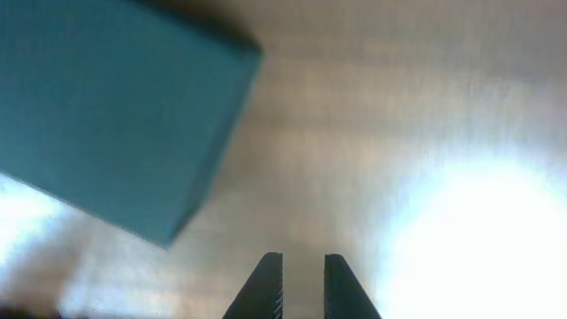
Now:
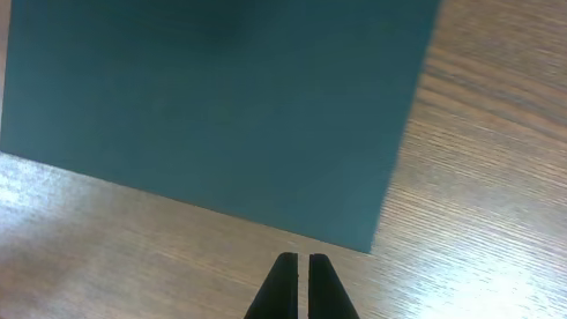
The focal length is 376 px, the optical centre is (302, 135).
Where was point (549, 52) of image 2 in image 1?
[344, 14]
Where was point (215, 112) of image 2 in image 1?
[119, 114]
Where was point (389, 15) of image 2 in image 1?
[197, 30]
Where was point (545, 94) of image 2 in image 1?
[350, 42]
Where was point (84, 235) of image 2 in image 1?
[81, 220]
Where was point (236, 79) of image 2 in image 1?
[124, 91]
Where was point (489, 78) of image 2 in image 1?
[310, 41]
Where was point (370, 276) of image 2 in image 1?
[276, 197]
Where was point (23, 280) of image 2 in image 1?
[51, 262]
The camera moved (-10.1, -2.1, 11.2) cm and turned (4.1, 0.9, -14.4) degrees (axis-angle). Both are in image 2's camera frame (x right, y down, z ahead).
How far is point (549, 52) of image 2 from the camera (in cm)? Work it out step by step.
Same point in image 1: (344, 14)
Lens distortion: small
Without the rotation = (344, 14) rotated by (-4.1, -0.9, 14.4) degrees = (362, 56)
Shift in x = 362 - 549 = -187 px
Pixels from centre = 362 - 302 = 60 px
Depth = (focal length * move right - pixels from centre * move ahead) / shift = (376 * (-10.1) - 60 * 11.2) / (-187) = (-3797.6 - 672) / (-187) = -4469.6 / (-187) = 23.9 cm
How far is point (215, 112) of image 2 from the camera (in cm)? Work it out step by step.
Same point in image 1: (119, 114)
Lens distortion: small
Without the rotation = (119, 114) rotated by (-4.1, -0.9, 14.4) degrees = (120, 95)
Shift in x = 120 - 215 = -95 px
Pixels from centre = 120 - 302 = -182 px
Depth = (focal length * move right - pixels from centre * move ahead) / shift = (376 * (-10.1) - (-182) * 11.2) / (-95) = (-3797.6 - (-2038.4)) / (-95) = -1759.2 / (-95) = 18.5 cm
